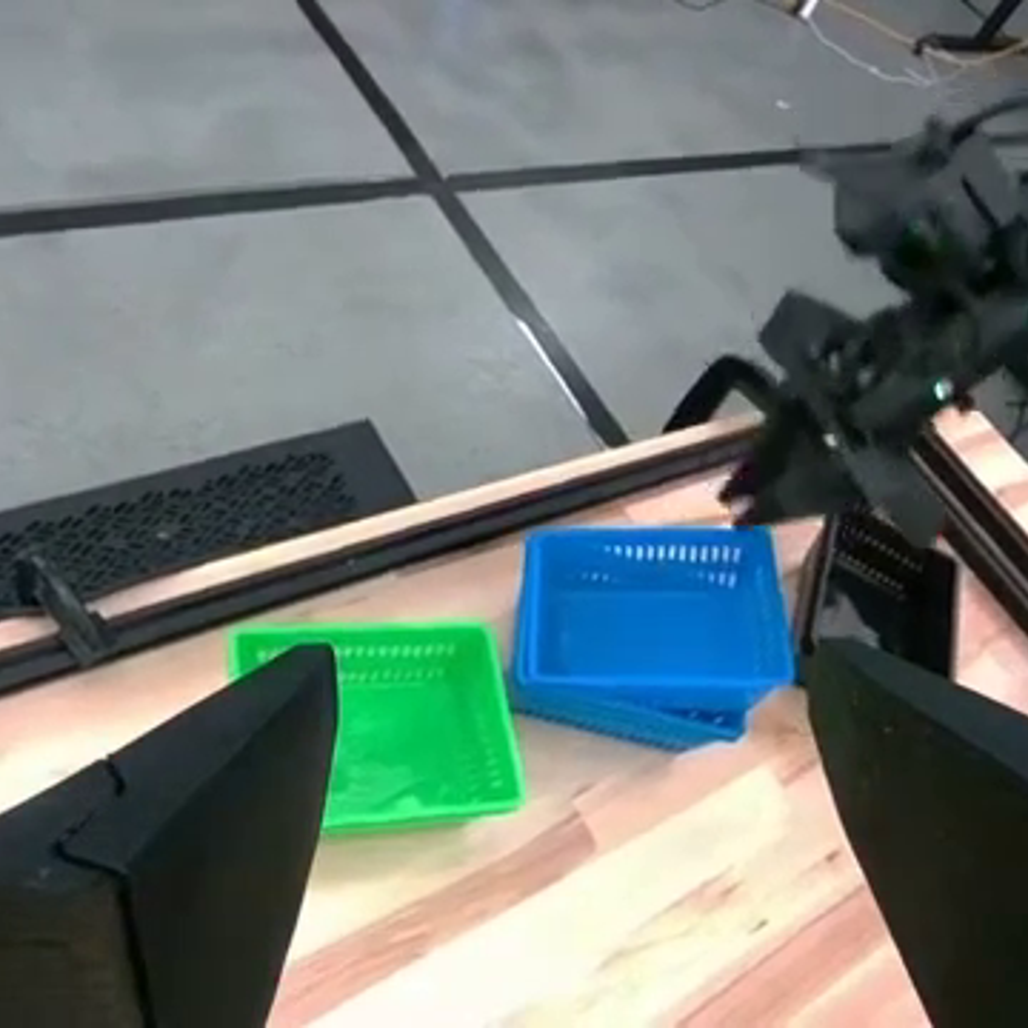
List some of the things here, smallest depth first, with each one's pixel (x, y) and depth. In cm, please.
1. green plastic basket: [426, 729]; 57.8 cm
2. blue plastic basket: [623, 721]; 58.8 cm
3. blue plastic basket: [692, 621]; 63.5 cm

